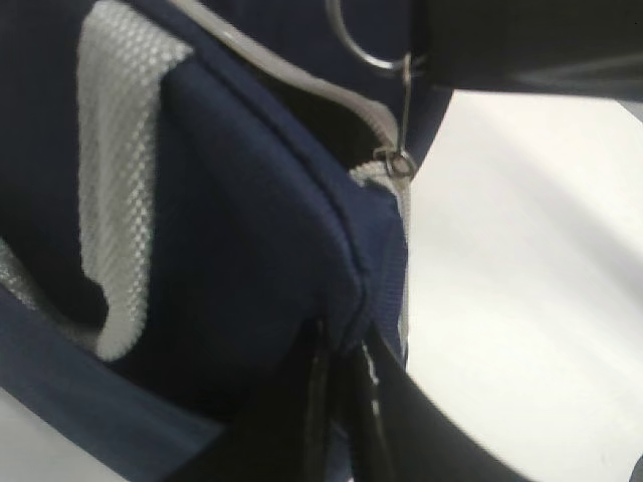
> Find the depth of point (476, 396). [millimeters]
310 millimeters
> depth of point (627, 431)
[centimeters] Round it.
33 centimeters
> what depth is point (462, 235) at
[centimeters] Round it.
37 centimeters
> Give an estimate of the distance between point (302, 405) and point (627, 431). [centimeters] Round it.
34 centimeters
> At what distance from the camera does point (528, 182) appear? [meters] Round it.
0.43 meters
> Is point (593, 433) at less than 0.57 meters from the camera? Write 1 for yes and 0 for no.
1
